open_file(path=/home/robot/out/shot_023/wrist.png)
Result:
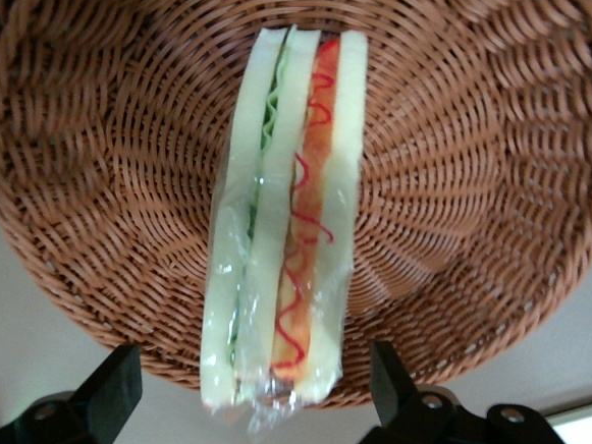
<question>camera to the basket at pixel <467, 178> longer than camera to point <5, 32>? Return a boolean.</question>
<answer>True</answer>
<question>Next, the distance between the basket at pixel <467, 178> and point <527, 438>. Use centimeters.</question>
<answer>Around 14.9 centimetres</answer>
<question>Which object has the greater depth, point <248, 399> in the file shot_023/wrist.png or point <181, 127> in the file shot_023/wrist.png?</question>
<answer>Point <181, 127> in the file shot_023/wrist.png</answer>
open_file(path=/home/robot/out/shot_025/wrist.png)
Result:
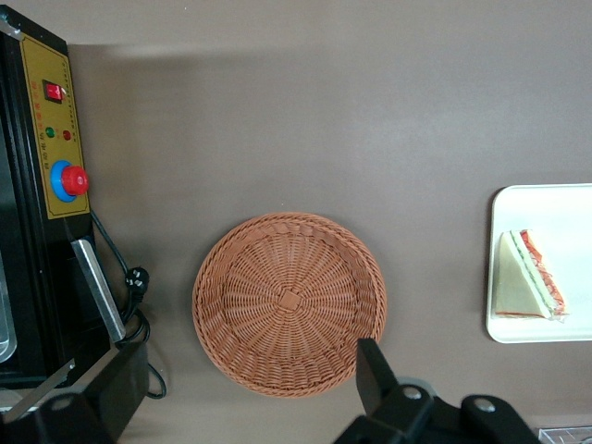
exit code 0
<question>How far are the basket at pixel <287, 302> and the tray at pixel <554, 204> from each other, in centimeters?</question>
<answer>Around 45.9 centimetres</answer>
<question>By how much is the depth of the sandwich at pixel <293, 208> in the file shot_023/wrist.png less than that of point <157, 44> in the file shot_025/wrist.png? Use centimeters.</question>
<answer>38.8 centimetres</answer>
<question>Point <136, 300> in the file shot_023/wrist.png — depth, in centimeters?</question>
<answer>Around 24.4 centimetres</answer>
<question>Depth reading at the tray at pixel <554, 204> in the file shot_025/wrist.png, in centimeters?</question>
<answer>Around 57.7 centimetres</answer>
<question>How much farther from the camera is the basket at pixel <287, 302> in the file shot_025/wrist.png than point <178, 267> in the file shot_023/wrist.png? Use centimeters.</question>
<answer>32.3 centimetres</answer>
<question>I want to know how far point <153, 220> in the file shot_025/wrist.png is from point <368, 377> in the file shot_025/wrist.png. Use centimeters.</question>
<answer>Around 52.0 centimetres</answer>
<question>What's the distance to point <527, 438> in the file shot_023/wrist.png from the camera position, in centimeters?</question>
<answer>Around 9.0 centimetres</answer>
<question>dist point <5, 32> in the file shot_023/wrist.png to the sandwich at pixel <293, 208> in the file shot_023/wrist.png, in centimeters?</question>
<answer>Around 12.2 centimetres</answer>
